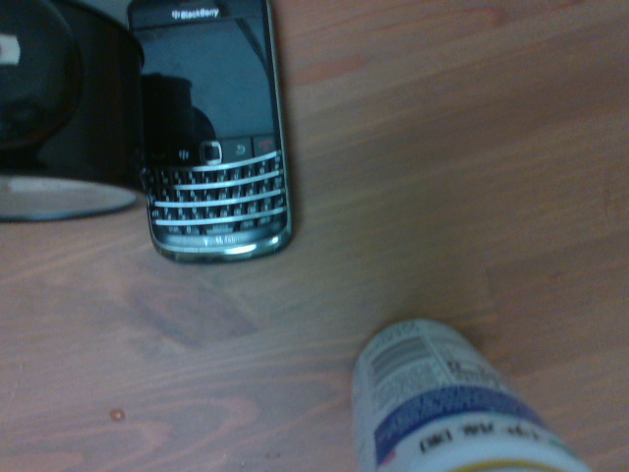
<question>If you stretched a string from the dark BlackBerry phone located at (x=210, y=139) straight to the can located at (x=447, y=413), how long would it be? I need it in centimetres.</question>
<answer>15.3 centimetres</answer>
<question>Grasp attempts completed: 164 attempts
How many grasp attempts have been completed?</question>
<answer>A total of 164 grasp attempts have been completed.</answer>
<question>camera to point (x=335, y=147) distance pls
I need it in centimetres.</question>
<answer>28.2 centimetres</answer>
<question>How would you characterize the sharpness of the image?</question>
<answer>Somewhat blurry and soft.</answer>
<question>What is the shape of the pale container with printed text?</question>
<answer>The container is roughly cylindrical.</answer>
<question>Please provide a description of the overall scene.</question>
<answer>A BlackBerry phone with a physical keyboard lies on a wooden surface, beside a glossy black object at the left edge. A pale container with a blue band and printed text is partly visible at the bottom of the view.</answer>
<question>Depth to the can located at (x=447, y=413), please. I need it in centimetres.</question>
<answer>18.8 centimetres</answer>
